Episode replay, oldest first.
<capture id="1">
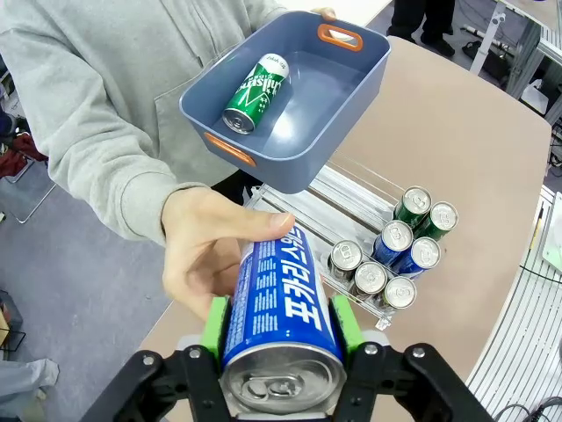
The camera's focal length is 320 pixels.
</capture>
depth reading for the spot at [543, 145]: 66.7cm.
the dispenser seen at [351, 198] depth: 66.2cm.
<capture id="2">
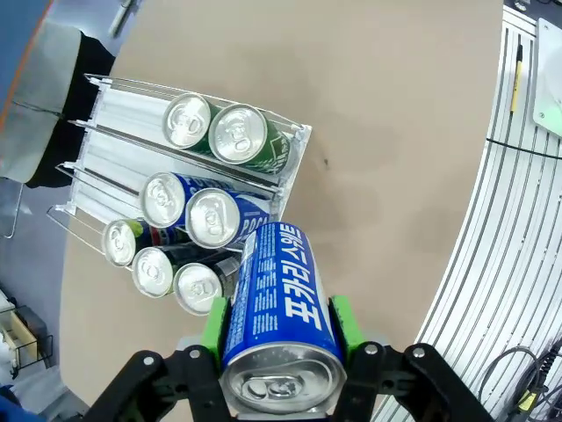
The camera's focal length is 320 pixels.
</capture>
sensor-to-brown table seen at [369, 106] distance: 36.9cm.
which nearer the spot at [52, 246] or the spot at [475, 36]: The spot at [475, 36].
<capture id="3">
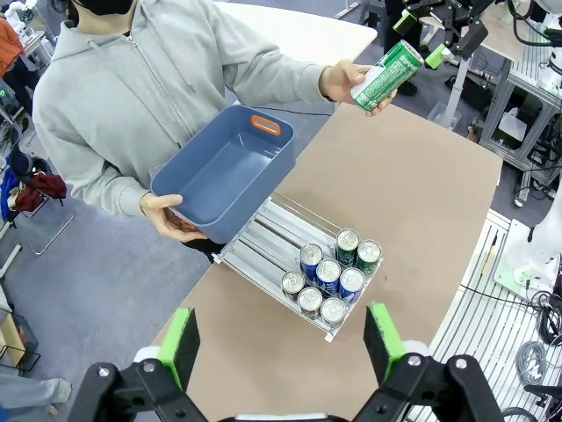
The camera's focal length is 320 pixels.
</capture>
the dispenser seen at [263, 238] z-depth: 85.9cm.
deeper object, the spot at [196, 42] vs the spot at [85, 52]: The spot at [196, 42].
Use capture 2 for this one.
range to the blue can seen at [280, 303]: 12.1cm.
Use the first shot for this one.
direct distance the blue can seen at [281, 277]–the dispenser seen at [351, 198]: 54.8cm.
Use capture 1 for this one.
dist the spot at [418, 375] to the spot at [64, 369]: 204.0cm.
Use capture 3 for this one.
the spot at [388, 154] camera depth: 93.6cm.
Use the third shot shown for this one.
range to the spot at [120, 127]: 57.4cm.
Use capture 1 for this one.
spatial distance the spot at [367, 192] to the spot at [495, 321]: 40.4cm.
